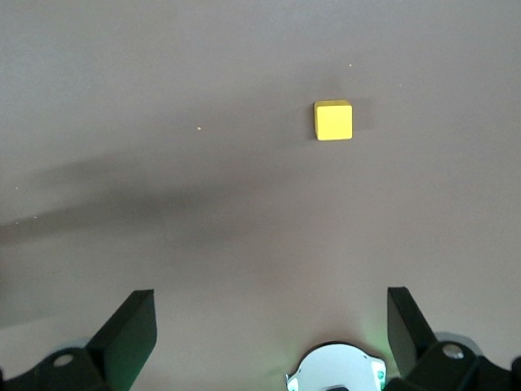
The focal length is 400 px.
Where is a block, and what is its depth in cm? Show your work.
Location: (333, 120)
Opposite edges: (333, 100), (333, 140)
Apparent size = 140 − 100 = 40 px
Actual size ≈ 5.7 cm
Distance = focal length × actual size / apparent size = 400 × 5.7 / 40 = 57.0 cm
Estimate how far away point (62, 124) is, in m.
0.598
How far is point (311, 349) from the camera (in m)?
0.734
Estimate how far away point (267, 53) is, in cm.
57.7
